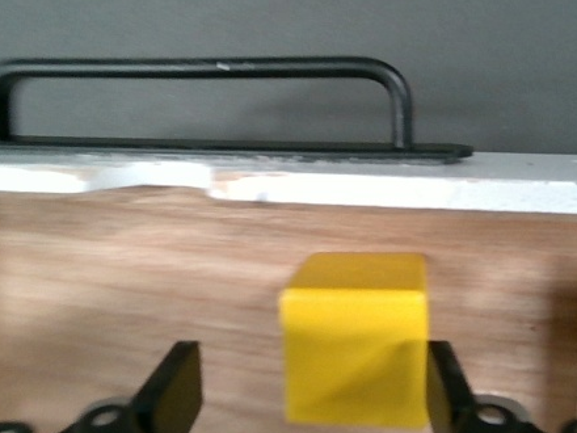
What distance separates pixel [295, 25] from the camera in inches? 12.2
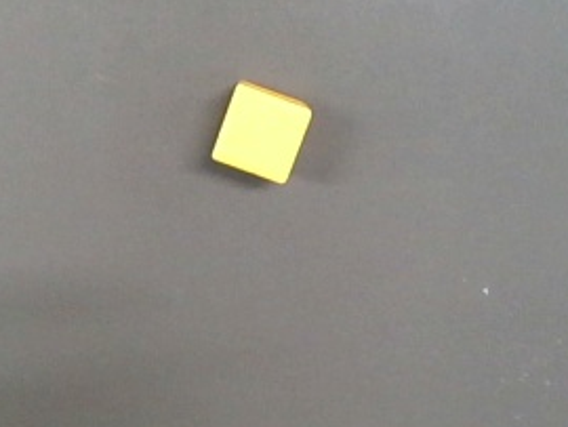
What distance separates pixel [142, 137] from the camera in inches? 22.1
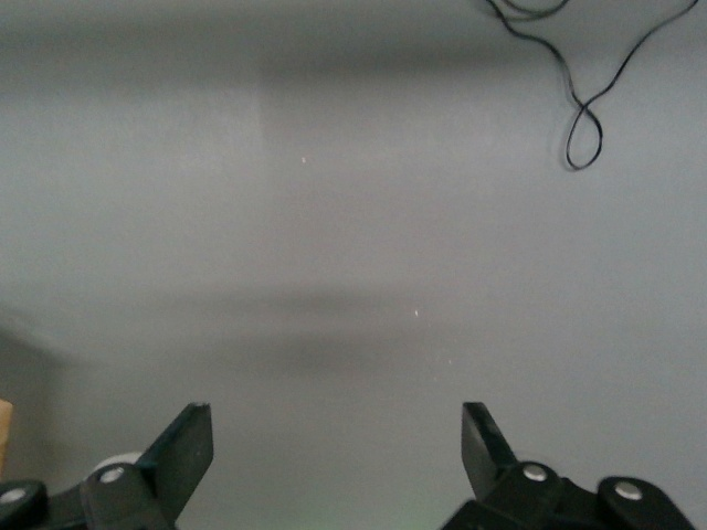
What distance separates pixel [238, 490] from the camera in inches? 27.2
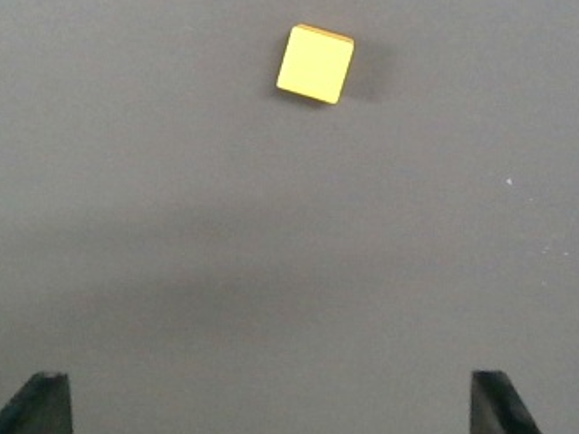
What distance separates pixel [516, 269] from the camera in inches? 24.1
